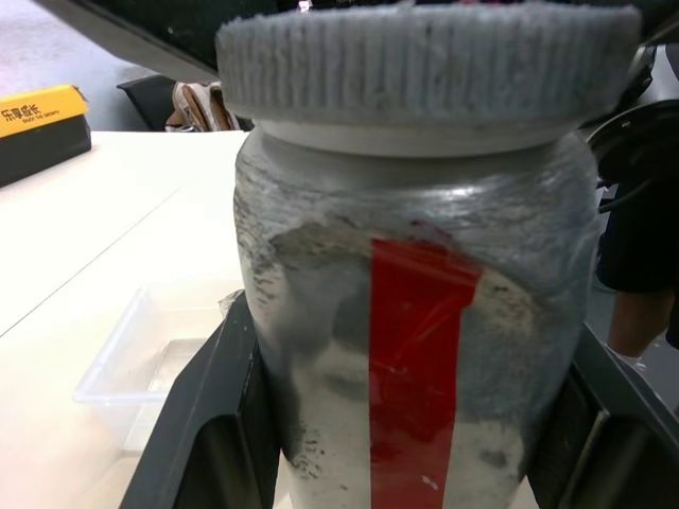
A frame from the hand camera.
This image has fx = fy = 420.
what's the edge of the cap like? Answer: ridged all the way around
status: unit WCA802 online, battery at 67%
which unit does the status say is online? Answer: unit WCA802 is the one online.
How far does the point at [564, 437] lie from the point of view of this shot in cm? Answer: 6.2 centimeters
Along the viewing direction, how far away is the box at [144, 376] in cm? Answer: 24.5 centimeters
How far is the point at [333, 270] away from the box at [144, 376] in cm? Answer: 23.4 centimeters
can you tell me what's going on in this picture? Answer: a scuffed whitish bottle with a ridged cap is right up close to the camera, between the dark fingers of a gripper. behind it is a pale table with an open see-through container and a black and yellow box. part of someone's bare leg shows on the right.
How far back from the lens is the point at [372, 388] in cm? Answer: 5.7 centimeters
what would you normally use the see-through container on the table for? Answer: it's normally used for holding or storing small things or food.
